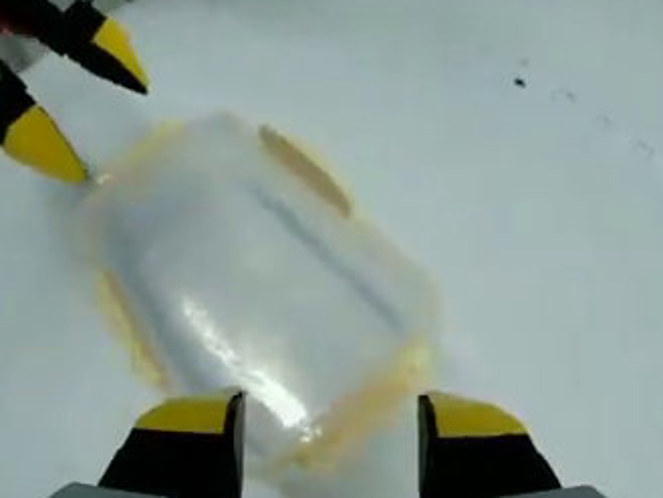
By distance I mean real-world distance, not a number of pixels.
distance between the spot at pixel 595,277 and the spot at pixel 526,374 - 80 mm
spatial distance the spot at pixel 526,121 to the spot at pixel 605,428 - 231 mm
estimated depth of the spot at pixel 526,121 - 302 mm
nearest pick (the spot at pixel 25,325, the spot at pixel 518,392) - The spot at pixel 518,392
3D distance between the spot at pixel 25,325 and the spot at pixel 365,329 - 232 mm
